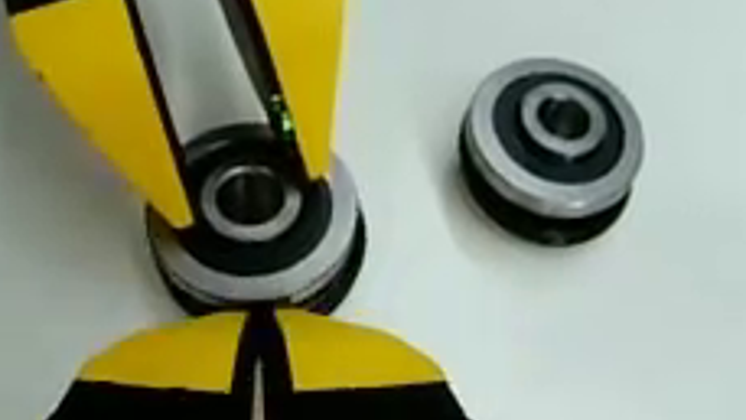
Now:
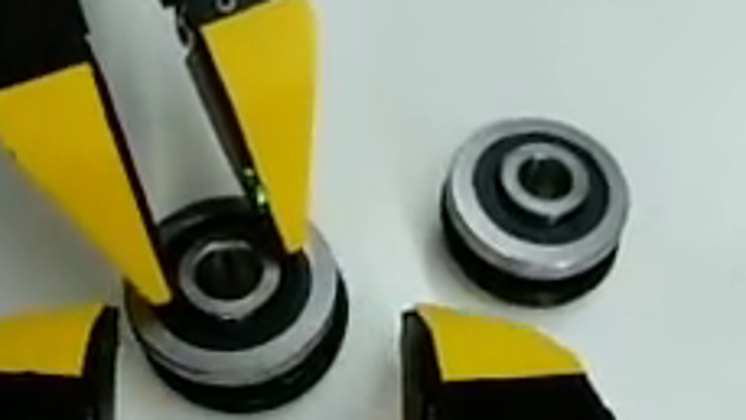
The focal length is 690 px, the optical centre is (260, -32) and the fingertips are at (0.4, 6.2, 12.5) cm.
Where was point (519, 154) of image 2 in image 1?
[538, 94]
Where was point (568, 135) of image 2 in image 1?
[587, 77]
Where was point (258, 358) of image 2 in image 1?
[278, 284]
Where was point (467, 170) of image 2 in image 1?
[487, 107]
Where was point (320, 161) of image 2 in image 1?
[345, 92]
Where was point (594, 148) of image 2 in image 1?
[612, 91]
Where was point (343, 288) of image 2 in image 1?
[362, 217]
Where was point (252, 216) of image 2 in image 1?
[276, 143]
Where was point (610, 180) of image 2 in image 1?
[627, 124]
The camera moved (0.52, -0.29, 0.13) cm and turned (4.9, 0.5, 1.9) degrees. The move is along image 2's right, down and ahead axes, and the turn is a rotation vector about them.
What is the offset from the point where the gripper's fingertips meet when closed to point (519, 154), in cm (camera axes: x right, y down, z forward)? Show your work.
Same point in image 1: (538, 94)
Lens distortion: significant, but it mostly cancels in the depth
Without the rotation = (538, 94) rotated by (-4.9, -0.5, -1.9) degrees = (541, 146)
Shift in x = 541 - 519 = 22 px
Pixels from centre = 541 - 260 = 281 px
Depth = (focal length * move right - pixels from centre * move ahead) / shift = (690 * 0.52 - 281 * 0.13) / 22 = (358.8 - 36.53) / 22 = 322.27 / 22 = 14.6 cm
Right of the camera: about 5.9 cm
Down from the camera: about 4.3 cm
From the fingertips = (right, down, depth) - fingertips = (5.9, 4.3, 14.6) - (0.4, 6.2, 12.5) = (5.5, -1.9, 2.1) cm
Would the fingertips close on that exact spot? no
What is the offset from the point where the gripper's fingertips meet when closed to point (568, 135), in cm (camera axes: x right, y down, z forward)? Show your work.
Same point in image 1: (587, 77)
Lens distortion: significant, but it mostly cancels in the depth
Without the rotation = (587, 77) rotated by (-4.9, -0.5, -1.9) degrees = (589, 127)
Shift in x = 589 - 568 = 21 px
Pixels from centre = 589 - 260 = 329 px
Depth = (focal length * move right - pixels from centre * move ahead) / shift = (690 * 0.52 - 329 * 0.13) / 21 = (358.8 - 42.77) / 21 = 316.03 / 21 = 15.0 cm
Right of the camera: about 7.4 cm
Down from the camera: about 4.0 cm
From the fingertips = (right, down, depth) - fingertips = (7.4, 4.0, 15.0) - (0.4, 6.2, 12.5) = (7.0, -2.2, 2.5) cm
Would the fingertips close on that exact spot? no
